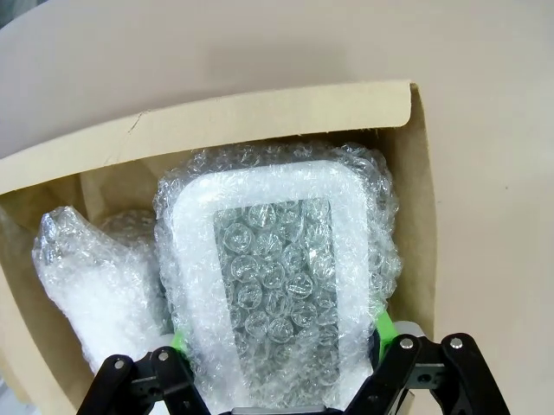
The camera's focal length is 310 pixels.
Input: What's the depth of pixel (250, 197) in this frame (m)?
Output: 0.098
Input: What's the front-to-back distance from pixel (415, 272) to pixel (273, 56), relative to the camera (m)?
Output: 0.044
Input: Could you estimate how far pixel (544, 197) is from the camera (m)?
Output: 0.177
Input: Is it more than 0.4 metres from the camera to pixel (510, 354)? (Y/N)
Output: N
